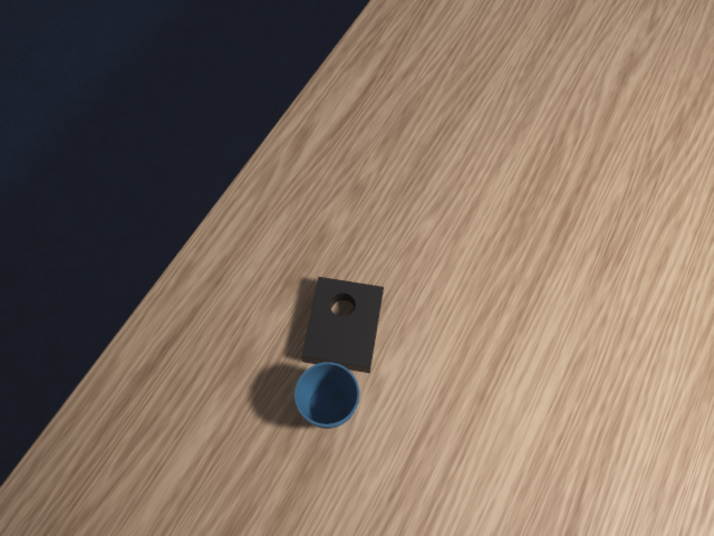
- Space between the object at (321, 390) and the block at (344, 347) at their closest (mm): 12 millimeters
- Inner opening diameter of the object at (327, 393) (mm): 63 millimeters
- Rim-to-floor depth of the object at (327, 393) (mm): 48 millimeters
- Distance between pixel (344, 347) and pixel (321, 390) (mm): 53 millimeters
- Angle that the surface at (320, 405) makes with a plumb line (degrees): 90°
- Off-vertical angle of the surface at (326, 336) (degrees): 90°
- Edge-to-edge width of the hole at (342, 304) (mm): 29 millimeters
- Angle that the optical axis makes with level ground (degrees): 65°
